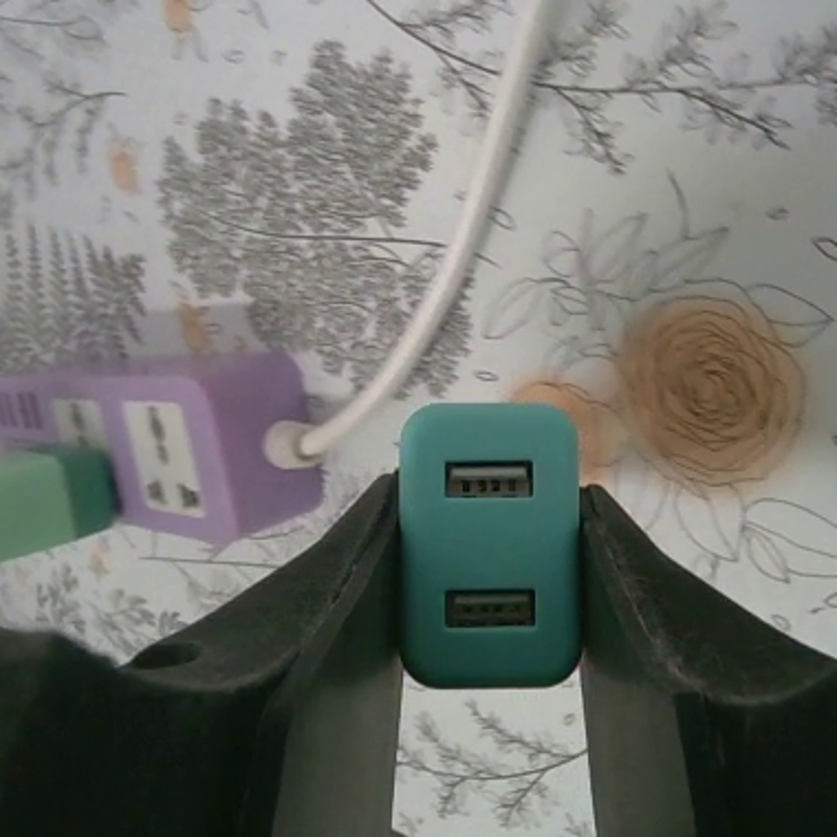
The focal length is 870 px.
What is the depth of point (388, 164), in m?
0.208
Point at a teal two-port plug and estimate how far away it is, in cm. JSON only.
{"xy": [487, 547], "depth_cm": 11.9}
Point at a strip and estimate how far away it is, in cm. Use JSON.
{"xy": [161, 443], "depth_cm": 24.9}
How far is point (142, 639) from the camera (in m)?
0.363
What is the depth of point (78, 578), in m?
0.390
